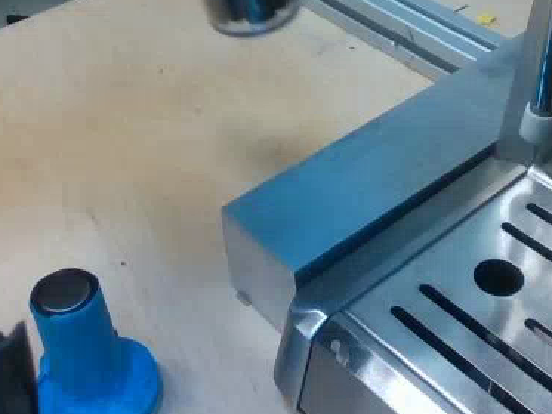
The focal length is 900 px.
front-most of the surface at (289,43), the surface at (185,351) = the surface at (185,351)
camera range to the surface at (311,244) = 37 cm
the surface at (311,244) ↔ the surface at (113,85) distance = 23 cm
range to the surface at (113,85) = 54 cm
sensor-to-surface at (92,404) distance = 36 cm
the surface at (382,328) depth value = 32 cm
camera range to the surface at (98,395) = 36 cm
